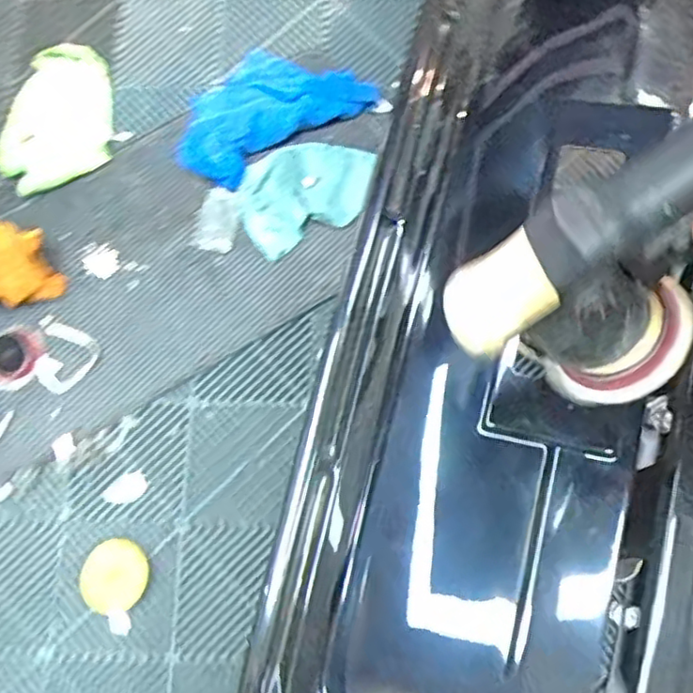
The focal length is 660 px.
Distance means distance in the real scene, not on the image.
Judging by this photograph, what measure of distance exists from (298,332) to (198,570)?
1.338 feet

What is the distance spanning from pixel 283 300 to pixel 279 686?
657 mm

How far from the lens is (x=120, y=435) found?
1072mm

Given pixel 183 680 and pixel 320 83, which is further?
pixel 320 83

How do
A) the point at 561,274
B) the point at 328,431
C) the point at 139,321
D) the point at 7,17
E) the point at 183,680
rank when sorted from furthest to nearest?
the point at 7,17
the point at 139,321
the point at 183,680
the point at 328,431
the point at 561,274

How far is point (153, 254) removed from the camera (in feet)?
3.69

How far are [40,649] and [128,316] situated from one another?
0.53 meters

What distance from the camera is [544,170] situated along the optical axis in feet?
2.20

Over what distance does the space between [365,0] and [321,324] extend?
2.051 ft

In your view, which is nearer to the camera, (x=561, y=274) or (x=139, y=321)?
(x=561, y=274)

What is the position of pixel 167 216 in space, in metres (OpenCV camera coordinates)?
(-0.309, -0.225, 1.135)

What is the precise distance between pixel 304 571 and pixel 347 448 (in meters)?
0.12

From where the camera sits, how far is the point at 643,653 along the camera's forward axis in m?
0.55

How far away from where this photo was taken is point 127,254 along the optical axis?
1.12m

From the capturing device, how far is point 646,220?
1.198ft

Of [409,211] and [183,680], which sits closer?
[409,211]

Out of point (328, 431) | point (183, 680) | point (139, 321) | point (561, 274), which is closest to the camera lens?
point (561, 274)

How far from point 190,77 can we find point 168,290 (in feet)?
1.30

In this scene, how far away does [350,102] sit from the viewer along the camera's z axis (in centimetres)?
114.4

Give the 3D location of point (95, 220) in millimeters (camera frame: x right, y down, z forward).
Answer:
(-427, -215, 1117)

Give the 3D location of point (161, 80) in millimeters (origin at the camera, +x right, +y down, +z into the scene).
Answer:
(-331, -477, 1179)

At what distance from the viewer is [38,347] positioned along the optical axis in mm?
1080

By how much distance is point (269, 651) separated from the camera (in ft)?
1.91
